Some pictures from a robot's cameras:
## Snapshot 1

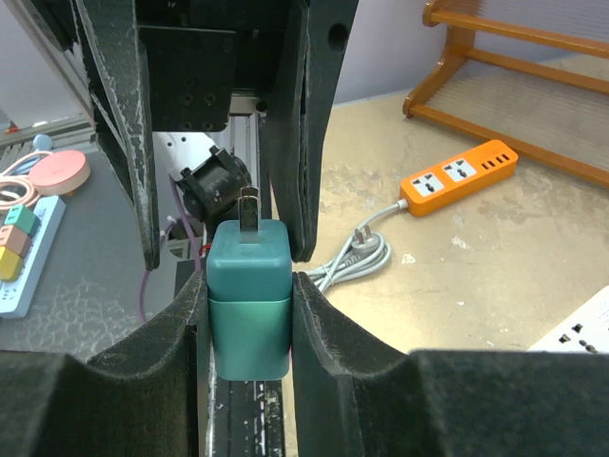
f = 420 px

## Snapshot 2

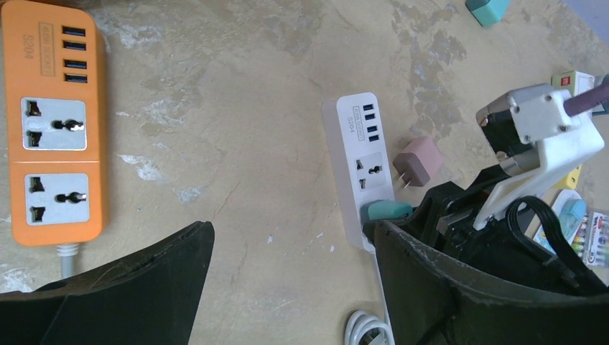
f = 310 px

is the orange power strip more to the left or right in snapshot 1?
right

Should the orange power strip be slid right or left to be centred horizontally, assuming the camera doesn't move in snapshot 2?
right

